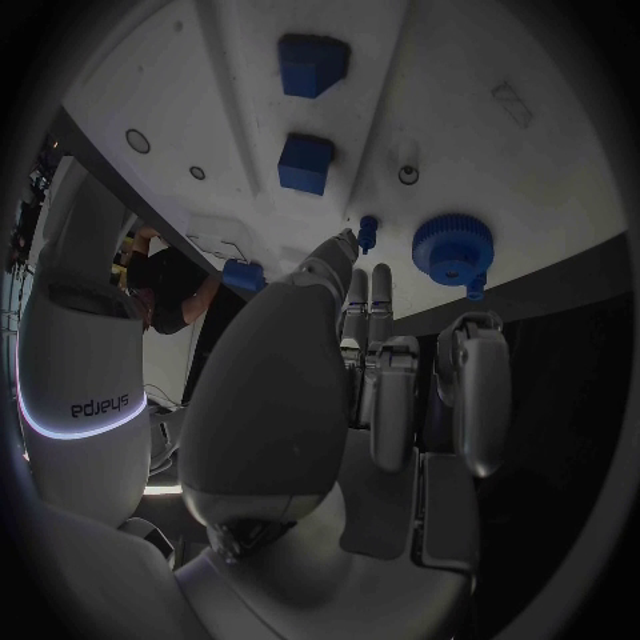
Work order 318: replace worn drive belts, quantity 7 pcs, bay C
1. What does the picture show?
A grey robotic hand reaches toward a white surface holding several blue parts, with a robot arm and a person in the background.
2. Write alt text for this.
Fisheye view of a robot hand near blue parts on a white surface.
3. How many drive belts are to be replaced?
7 pcs
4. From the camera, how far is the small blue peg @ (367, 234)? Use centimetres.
11.0
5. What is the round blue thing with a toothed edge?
A gear
